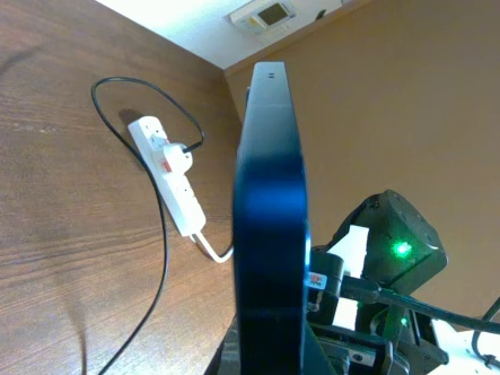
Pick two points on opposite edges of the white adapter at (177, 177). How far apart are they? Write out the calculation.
Actual size: about 20.5 cm
Edges: (147, 116), (202, 227)
Apparent size = sqrt((202 - 147)^2 + (227 - 116)^2) = 124 px
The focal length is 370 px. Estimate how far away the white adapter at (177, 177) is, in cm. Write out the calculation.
Depth = focal length * actual size / apparent size = 370 * 20.5 / 124 = 61.2 cm
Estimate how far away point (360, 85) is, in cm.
89.2
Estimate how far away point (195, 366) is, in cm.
55.0
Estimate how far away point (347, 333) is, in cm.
23.1
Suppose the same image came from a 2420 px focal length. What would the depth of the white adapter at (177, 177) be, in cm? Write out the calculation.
Depth = focal length * actual size / apparent size = 2420 * 20.5 / 124 = 400.1 cm
